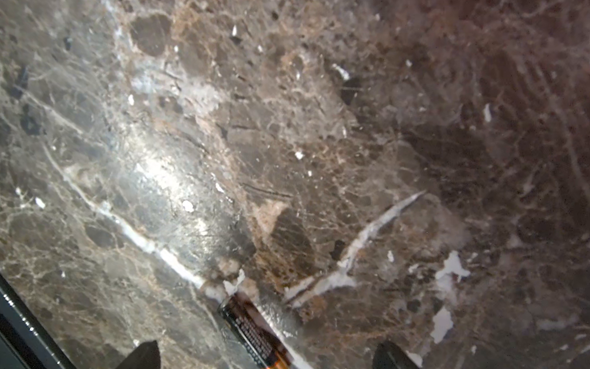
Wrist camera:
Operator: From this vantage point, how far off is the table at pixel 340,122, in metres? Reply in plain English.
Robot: In this image, the depth of the table at pixel 340,122 is roughly 0.113 metres.
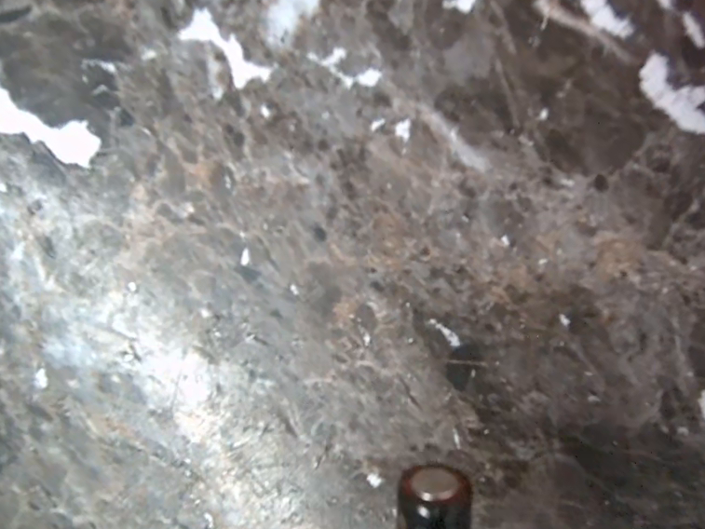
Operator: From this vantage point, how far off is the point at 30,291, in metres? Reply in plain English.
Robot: In this image, the depth of the point at 30,291 is roughly 0.144 metres.
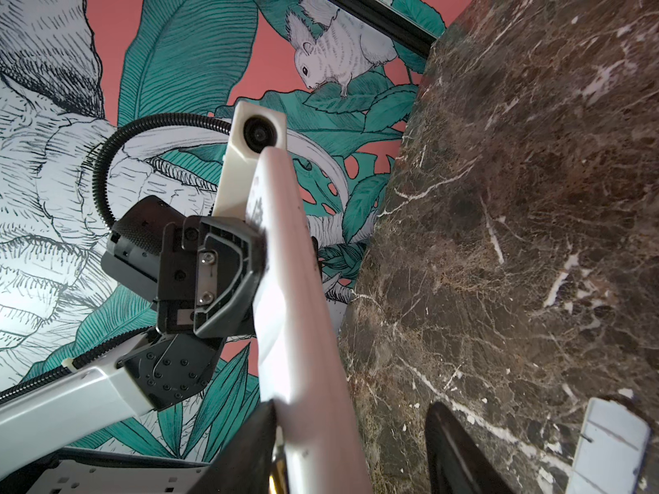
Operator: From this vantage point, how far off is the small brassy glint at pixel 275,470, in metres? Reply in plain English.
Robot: In this image, the depth of the small brassy glint at pixel 275,470 is roughly 0.086 metres.
